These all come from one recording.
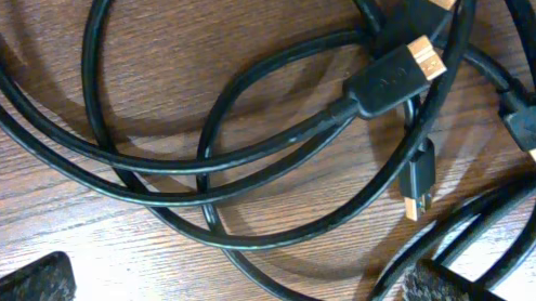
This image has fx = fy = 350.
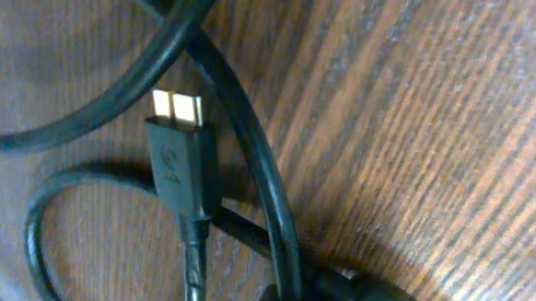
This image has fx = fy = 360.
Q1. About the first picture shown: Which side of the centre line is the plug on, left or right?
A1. Right

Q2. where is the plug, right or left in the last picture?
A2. Left

